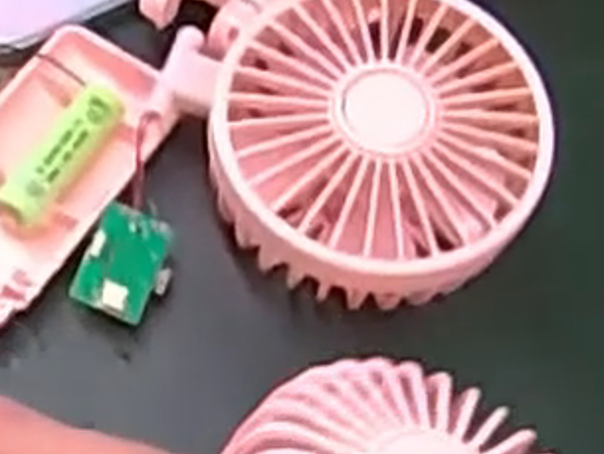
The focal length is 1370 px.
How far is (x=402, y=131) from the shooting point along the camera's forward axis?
364mm

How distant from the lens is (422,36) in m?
0.389

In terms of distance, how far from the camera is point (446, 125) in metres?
0.368

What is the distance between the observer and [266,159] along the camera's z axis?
0.356 metres

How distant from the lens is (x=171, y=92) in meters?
0.381

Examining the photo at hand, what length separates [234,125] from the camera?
36.0 centimetres

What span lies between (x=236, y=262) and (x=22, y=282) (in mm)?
61

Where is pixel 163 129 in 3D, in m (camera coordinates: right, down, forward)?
(-0.039, -0.027, 0.383)

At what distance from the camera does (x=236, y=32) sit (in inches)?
15.00

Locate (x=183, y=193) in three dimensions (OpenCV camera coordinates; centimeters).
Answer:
(-3.4, -1.0, 38.8)

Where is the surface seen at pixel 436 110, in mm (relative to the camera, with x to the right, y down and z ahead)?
(35, -31, 368)

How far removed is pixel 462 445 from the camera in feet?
1.053

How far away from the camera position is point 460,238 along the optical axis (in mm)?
361

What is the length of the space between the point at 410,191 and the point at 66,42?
11.2 centimetres
